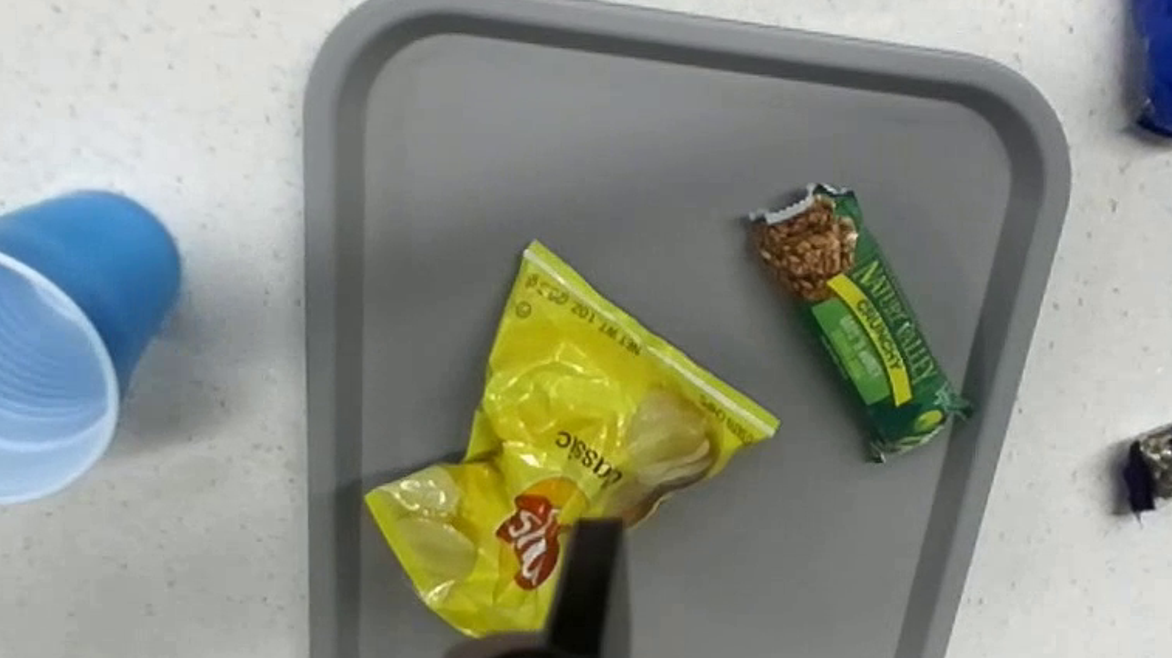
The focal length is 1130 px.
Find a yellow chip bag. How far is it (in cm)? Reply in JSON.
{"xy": [609, 421], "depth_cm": 45.2}
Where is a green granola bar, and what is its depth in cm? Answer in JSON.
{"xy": [815, 243], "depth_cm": 45.8}
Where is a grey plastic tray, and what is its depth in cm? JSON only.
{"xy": [595, 127], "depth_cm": 45.2}
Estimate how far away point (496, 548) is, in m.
0.468
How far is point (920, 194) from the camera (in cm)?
47.6
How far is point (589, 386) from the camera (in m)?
0.455
